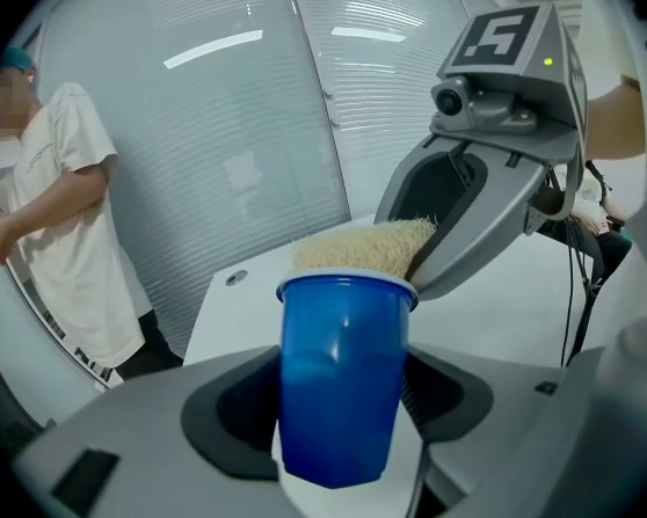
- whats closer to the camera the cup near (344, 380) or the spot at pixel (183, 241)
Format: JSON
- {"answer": "cup near (344, 380)"}
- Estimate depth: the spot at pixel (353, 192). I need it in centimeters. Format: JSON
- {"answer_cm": 57}
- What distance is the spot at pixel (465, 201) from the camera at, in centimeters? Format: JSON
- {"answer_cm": 7}
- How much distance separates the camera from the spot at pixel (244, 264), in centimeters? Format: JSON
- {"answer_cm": 50}
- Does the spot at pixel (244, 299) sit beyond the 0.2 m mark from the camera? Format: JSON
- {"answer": true}
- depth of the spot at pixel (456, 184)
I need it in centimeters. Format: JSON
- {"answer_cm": 10}
